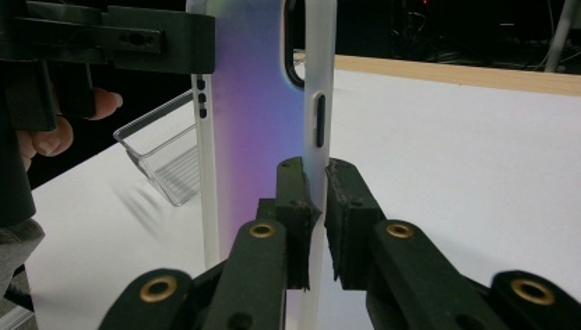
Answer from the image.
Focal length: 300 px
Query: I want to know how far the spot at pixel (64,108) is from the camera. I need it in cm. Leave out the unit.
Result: 15.6
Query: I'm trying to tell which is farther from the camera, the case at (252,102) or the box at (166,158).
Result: box
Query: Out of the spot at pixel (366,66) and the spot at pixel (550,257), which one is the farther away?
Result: spot at pixel (366,66)
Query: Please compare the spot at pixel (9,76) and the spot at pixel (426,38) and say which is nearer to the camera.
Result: spot at pixel (9,76)
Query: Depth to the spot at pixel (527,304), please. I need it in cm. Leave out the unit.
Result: 5.4
